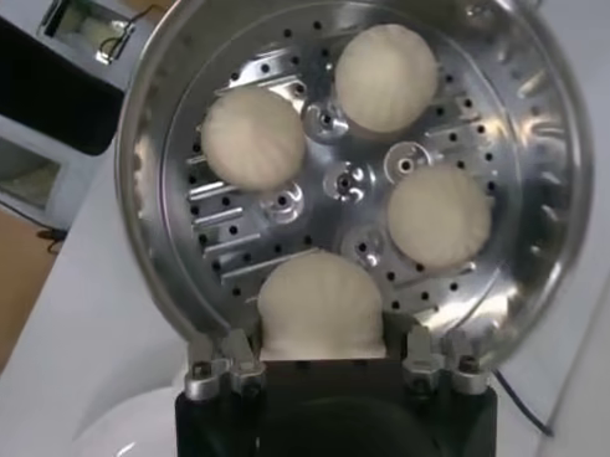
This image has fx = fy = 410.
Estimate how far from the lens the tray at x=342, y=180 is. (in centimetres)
approximately 32.8cm

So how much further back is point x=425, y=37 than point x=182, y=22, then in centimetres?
approximately 6.8cm

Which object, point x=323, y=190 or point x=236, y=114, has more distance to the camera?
point x=323, y=190

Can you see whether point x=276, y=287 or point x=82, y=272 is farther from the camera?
point x=82, y=272

